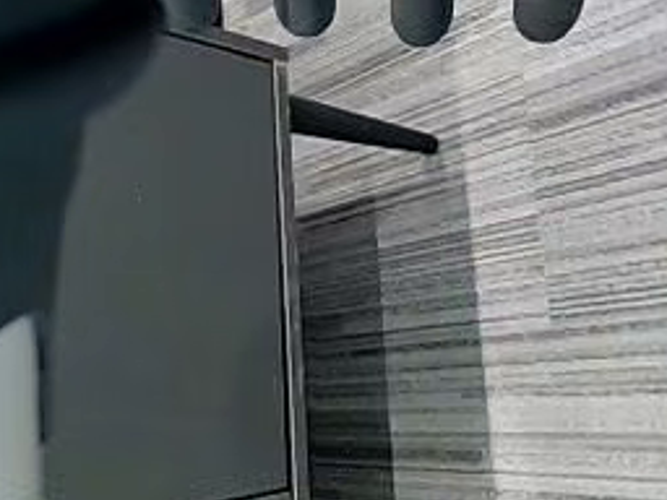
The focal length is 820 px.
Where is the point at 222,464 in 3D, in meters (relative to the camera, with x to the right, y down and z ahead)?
(-0.082, 0.159, 0.618)

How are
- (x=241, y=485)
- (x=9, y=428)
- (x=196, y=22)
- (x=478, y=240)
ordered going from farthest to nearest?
(x=478, y=240) > (x=241, y=485) > (x=196, y=22) > (x=9, y=428)

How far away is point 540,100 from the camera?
782mm

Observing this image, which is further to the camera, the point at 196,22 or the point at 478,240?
the point at 478,240

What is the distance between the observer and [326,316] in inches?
38.99

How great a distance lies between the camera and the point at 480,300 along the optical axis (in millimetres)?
820

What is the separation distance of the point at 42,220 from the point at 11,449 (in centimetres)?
2.0

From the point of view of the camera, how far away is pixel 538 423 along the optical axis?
2.497 feet

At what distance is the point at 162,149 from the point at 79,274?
0.12 metres

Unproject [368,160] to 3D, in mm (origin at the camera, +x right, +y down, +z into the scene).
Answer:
(41, -106, 955)

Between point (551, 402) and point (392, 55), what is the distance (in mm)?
434

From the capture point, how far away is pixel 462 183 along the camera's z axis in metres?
0.85

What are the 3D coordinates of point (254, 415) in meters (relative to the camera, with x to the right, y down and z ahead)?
(-0.062, 0.128, 0.644)

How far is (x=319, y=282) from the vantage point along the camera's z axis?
100.8 cm

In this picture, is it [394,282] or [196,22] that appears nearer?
[196,22]

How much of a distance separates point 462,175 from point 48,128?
2.647 feet

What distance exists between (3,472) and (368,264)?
2.873ft

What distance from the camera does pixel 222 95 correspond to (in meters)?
0.68

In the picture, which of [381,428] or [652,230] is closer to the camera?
[652,230]

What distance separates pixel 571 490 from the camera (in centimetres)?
73.2

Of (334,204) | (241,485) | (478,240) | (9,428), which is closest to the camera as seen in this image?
(9,428)

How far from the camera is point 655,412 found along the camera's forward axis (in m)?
0.68

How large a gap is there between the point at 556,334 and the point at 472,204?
0.536 ft
